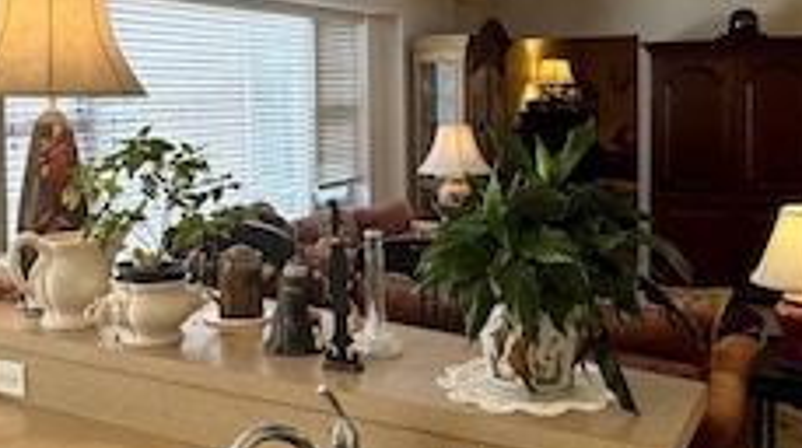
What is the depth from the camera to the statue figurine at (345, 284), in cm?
170.0
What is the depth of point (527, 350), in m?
1.468
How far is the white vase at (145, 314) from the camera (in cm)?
186.6
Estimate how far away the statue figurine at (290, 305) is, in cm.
178.3
